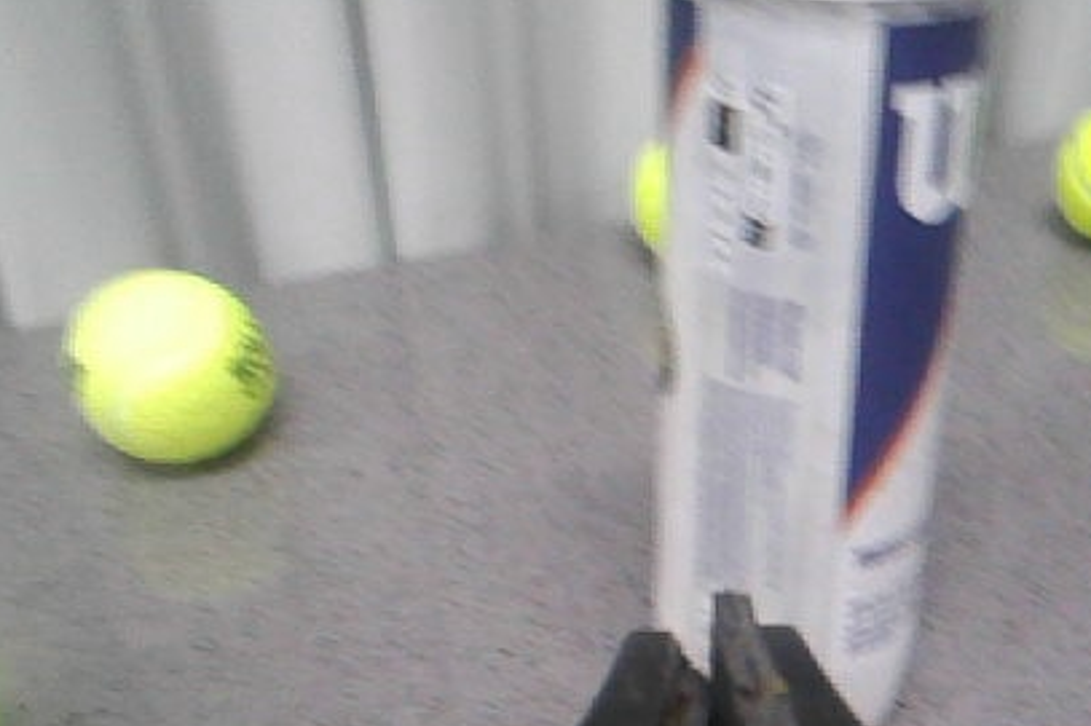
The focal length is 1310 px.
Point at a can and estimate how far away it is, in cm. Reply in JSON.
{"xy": [824, 41], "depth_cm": 24.7}
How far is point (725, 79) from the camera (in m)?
0.259
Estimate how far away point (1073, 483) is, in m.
0.474
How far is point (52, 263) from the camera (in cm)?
55.7
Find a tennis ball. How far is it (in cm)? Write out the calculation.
Location: (175, 381)
Endpoints: (170, 271), (170, 462)
Span in the image = 462 - 271 = 191 px
Physical span ≈ 6.7 cm
Distance from the camera = focal length · physical span / span in the image = 1310 · 6.7 / 191 = 46.0 cm
